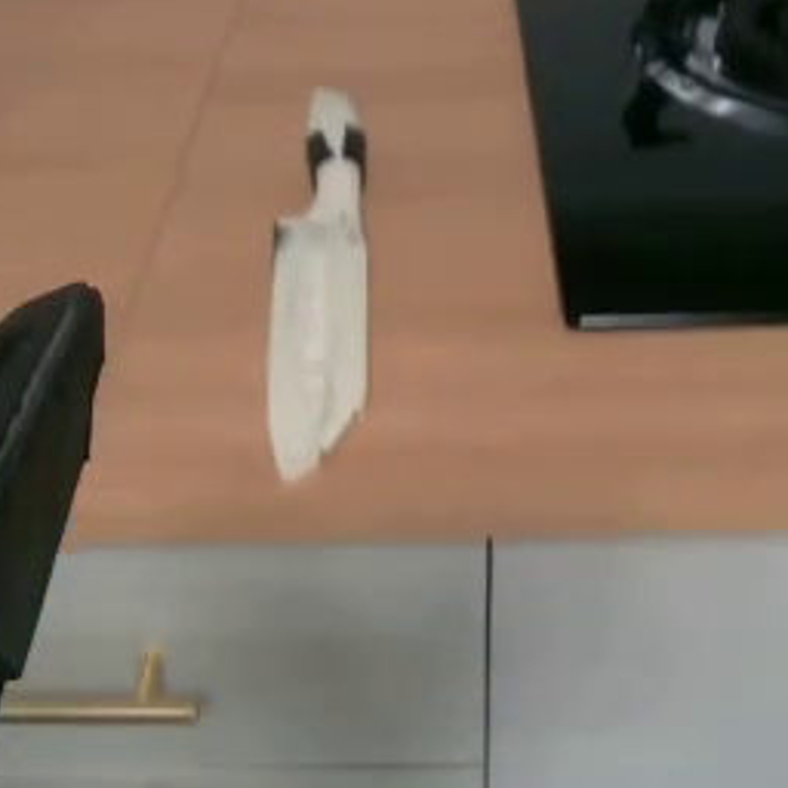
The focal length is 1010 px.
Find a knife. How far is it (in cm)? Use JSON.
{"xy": [315, 238], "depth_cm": 47.7}
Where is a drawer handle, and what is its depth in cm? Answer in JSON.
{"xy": [146, 709], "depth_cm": 48.4}
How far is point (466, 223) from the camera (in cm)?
50.5
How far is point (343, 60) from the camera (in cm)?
62.9
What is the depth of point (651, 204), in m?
0.509
